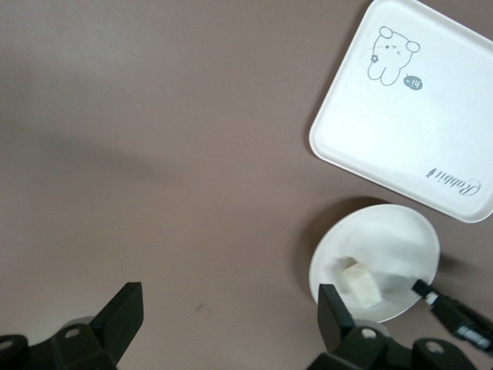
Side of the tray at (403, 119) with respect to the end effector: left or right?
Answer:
right
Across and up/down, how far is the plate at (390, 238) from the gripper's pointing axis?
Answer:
22.7 cm right; 4.0 cm down
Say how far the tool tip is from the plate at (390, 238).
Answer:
36.9 cm
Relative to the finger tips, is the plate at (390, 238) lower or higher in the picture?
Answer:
higher
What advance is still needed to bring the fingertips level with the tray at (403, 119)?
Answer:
25.8 cm
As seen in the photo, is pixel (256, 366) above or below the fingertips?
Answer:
below
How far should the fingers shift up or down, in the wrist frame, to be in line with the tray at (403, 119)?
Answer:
13.5 cm up
